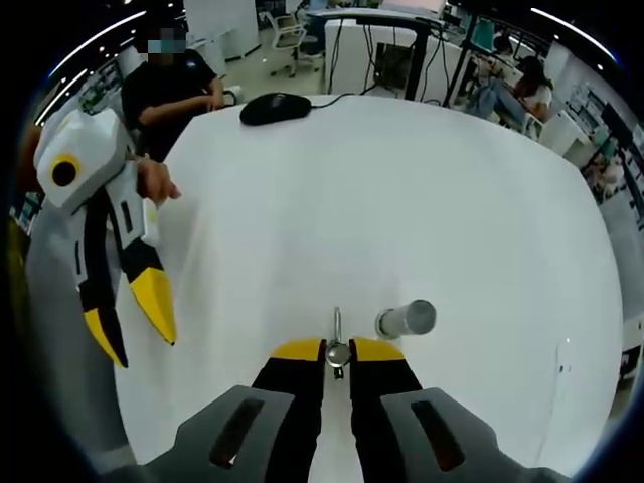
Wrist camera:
[request] Depth reading at the spot at pixel <326, 161>, in metres?
[reply] 0.234 meters
[request] The spot at pixel <263, 253> and the thin cotter pin at <337, 347>: which is further from the camera?
[reply] The spot at pixel <263, 253>
[request] How far is the spot at pixel <422, 112> away from the thin cotter pin at <337, 347>, in metres?
[reply] 0.378 meters
[request] i need the depth for the spot at pixel <191, 320>
Measure in metres.
[reply] 0.158 meters
[request] Next: depth of the spot at pixel <422, 112> minus depth of the spot at pixel <178, 259>. Measure in metres.
[reply] 0.112 meters
[request] Work out how far the spot at pixel <200, 137> is from the camera's viewpoint. Measure in metres.
[reply] 0.270 meters
[request] Range to the spot at pixel <180, 266>, in metres?
[reply] 0.180 meters
